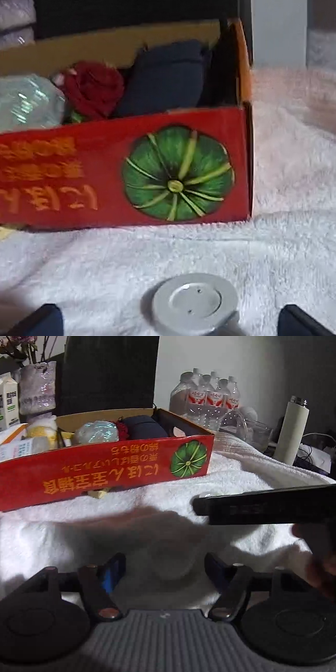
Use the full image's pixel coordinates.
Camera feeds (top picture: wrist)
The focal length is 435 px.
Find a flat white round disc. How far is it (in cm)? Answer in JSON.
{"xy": [193, 305], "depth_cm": 18.7}
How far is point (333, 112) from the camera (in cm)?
31.6
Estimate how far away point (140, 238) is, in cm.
23.5
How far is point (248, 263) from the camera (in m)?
0.208
